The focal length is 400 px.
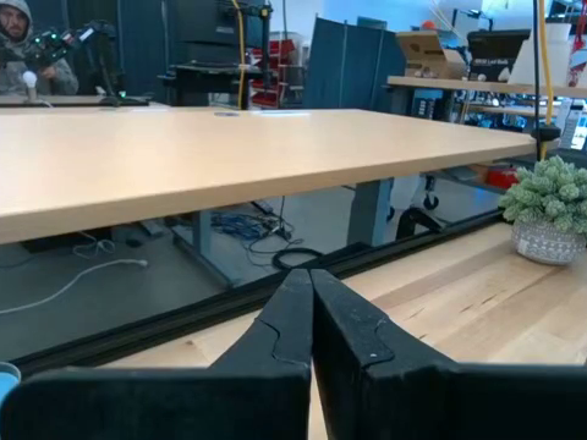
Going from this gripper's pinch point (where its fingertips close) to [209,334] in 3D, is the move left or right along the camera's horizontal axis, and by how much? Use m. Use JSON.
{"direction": "left", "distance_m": 0.088}

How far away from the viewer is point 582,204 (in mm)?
540

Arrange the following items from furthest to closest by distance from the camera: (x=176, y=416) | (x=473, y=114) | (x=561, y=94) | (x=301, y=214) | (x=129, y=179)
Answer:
(x=473, y=114) → (x=301, y=214) → (x=561, y=94) → (x=129, y=179) → (x=176, y=416)

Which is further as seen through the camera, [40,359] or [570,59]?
[570,59]

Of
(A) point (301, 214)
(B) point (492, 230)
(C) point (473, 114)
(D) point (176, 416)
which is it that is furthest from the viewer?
(C) point (473, 114)

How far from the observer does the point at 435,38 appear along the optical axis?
2176 millimetres

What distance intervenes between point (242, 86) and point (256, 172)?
2.141m

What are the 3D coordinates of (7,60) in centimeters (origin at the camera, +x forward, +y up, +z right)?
(151.6, 63.6, -113.9)

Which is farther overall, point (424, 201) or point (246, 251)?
point (424, 201)

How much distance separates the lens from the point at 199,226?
7.284ft

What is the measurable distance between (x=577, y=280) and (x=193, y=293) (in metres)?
1.543

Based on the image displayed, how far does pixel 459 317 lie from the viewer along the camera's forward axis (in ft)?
1.488

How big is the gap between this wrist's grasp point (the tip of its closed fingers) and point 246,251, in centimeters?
215.9

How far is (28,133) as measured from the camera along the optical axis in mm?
735

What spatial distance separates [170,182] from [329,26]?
269.2 centimetres

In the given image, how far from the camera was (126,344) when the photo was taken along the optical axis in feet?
1.149

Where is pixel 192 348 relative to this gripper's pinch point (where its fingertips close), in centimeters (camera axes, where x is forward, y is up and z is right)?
(25.4, -10.0, -10.0)

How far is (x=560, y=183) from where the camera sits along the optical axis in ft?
1.844

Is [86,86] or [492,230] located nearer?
[492,230]

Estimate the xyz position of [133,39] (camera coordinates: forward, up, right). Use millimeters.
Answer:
(2765, 1285, -1140)

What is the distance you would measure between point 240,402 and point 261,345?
0.030 m

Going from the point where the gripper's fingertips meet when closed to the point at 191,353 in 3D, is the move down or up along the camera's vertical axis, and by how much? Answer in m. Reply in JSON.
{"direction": "down", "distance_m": 0.103}

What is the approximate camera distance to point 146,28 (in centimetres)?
278.7

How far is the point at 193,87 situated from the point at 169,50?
1.918 feet

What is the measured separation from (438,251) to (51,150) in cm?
62.8

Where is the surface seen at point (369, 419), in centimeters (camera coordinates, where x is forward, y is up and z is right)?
(6.1, -3.1, 1.2)

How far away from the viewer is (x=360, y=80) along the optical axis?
2837 millimetres
